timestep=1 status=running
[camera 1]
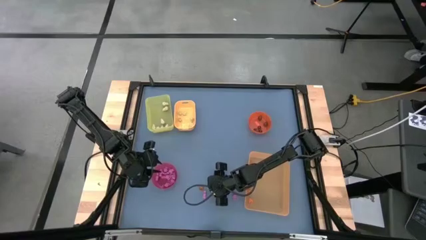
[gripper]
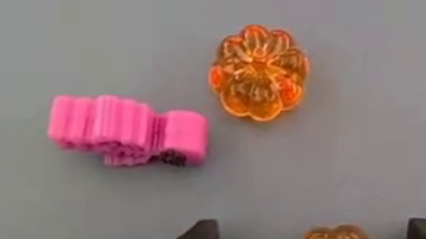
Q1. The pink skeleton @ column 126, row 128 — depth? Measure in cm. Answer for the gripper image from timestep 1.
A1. 10.7

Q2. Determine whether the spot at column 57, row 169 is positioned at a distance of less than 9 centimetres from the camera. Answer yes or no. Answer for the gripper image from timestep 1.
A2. no

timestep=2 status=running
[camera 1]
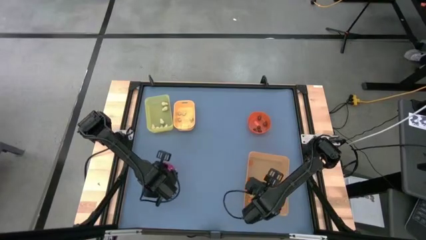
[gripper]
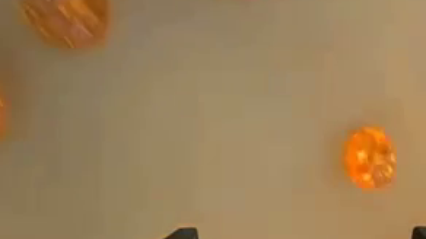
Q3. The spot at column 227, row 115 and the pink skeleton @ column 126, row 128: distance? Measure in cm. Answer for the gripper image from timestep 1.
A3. 2.6

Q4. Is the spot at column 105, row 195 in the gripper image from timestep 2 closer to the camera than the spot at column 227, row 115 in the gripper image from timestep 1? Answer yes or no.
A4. no

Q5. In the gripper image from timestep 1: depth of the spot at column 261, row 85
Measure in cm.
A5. 11.2

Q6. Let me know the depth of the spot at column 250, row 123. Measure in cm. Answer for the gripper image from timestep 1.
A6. 11.8

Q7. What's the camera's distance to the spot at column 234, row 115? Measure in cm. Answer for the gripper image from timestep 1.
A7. 11.9

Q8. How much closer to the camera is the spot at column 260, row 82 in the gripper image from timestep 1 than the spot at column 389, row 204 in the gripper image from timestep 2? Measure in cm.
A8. 8.6

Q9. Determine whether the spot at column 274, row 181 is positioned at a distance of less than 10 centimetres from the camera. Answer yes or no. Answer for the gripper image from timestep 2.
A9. no

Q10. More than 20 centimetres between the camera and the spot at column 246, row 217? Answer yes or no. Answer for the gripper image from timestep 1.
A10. no

